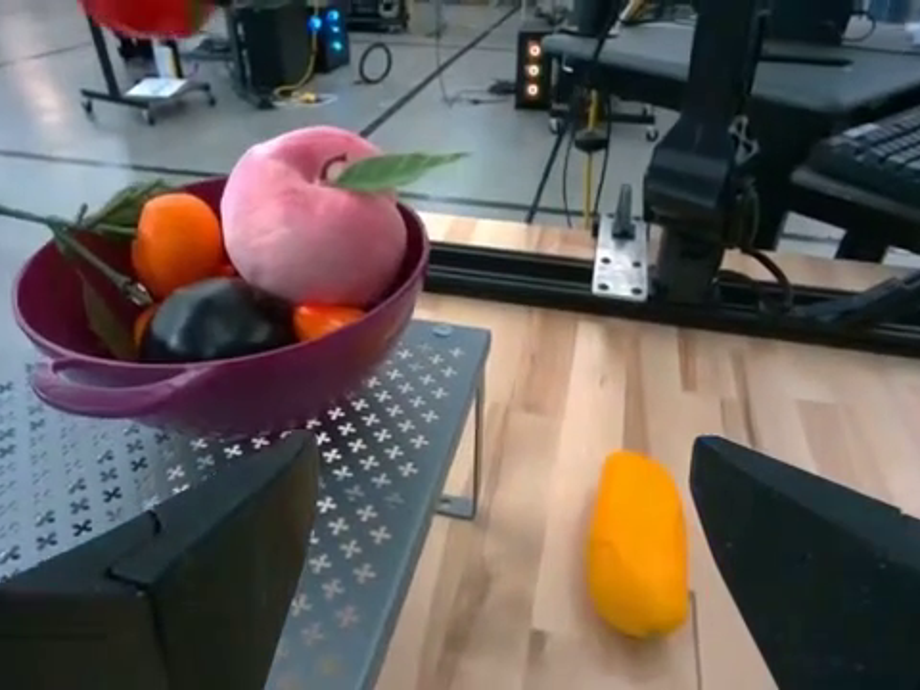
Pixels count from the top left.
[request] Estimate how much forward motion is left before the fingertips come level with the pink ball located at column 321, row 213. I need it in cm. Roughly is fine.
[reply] 13
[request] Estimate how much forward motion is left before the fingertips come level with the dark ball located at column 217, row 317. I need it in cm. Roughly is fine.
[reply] 11
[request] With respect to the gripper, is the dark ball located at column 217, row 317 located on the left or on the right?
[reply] left
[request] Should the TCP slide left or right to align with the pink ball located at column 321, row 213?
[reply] left
